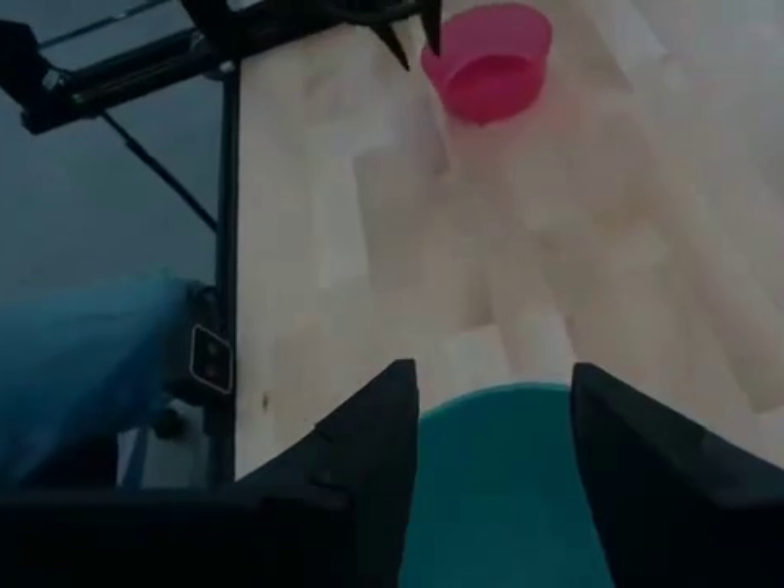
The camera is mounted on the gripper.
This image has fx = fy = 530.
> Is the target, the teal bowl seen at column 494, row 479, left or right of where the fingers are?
right
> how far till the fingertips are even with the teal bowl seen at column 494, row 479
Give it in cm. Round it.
approx. 8 cm
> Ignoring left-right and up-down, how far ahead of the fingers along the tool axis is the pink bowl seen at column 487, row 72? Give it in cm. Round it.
approx. 43 cm
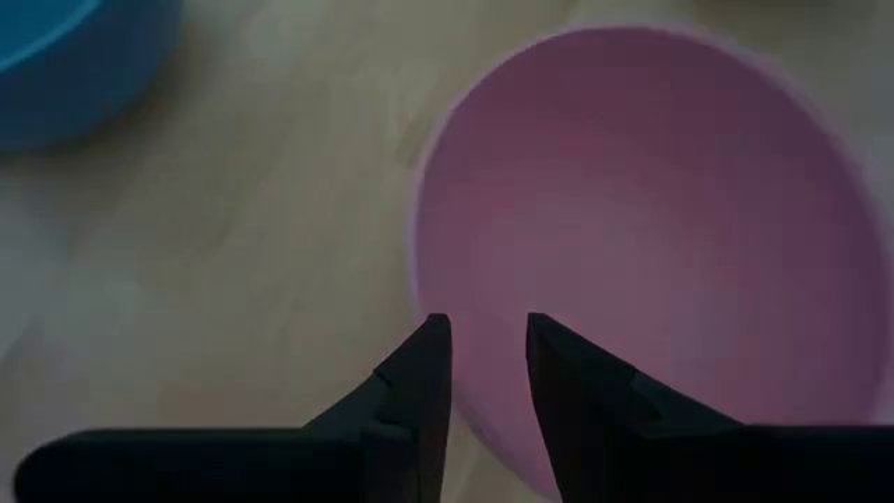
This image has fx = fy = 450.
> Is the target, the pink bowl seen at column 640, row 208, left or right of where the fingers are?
right
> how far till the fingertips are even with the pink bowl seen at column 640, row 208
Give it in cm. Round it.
approx. 9 cm
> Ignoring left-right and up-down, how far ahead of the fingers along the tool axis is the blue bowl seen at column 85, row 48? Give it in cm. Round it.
approx. 4 cm
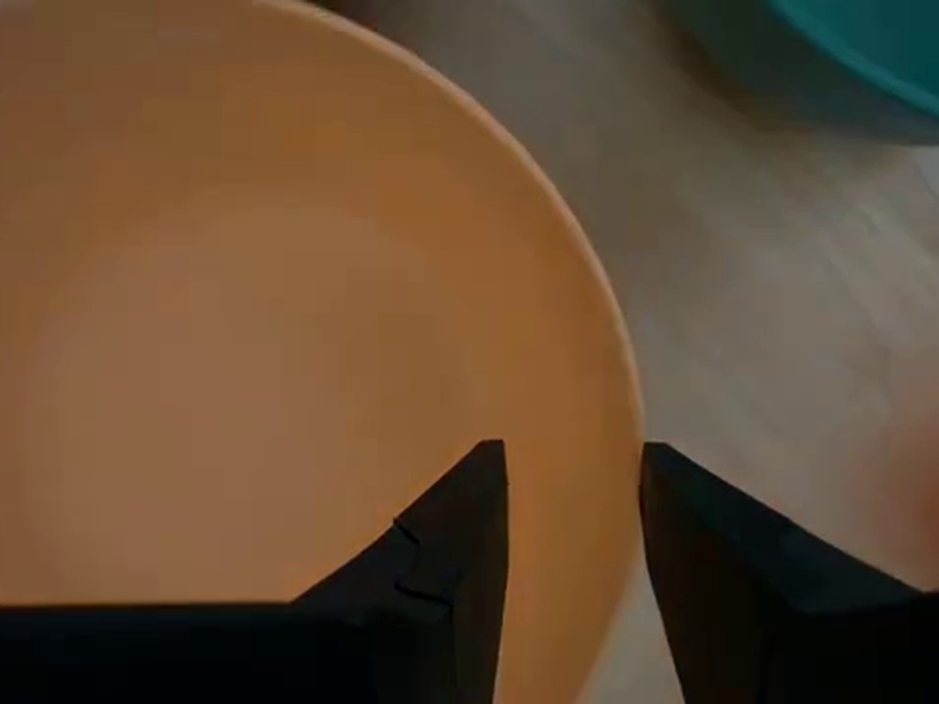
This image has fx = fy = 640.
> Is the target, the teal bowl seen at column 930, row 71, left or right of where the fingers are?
right
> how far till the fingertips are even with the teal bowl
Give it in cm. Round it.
approx. 9 cm
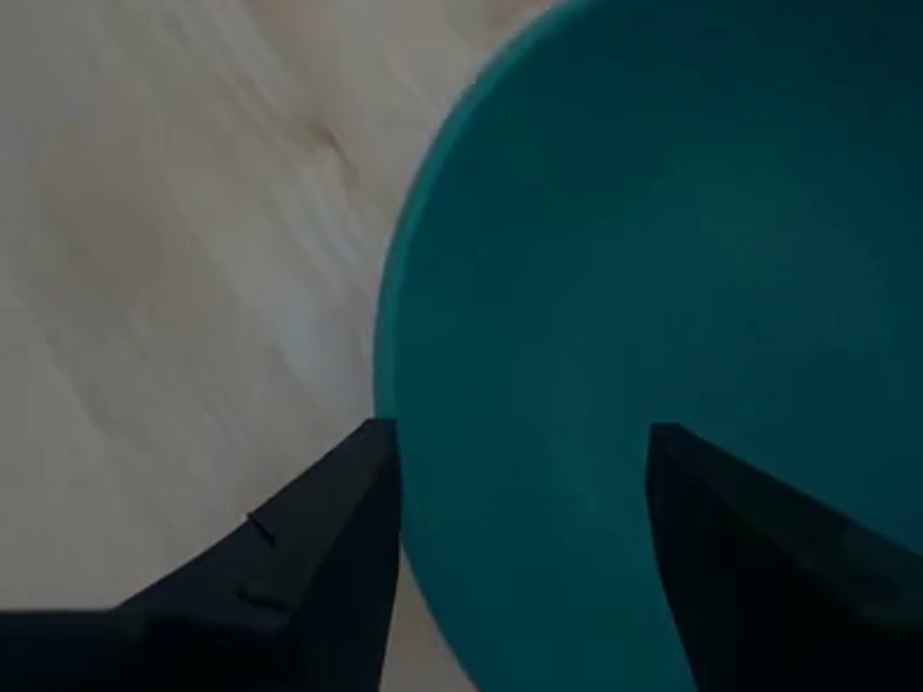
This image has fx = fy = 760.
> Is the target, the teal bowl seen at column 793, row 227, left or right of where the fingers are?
right
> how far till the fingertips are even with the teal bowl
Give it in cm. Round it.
approx. 6 cm
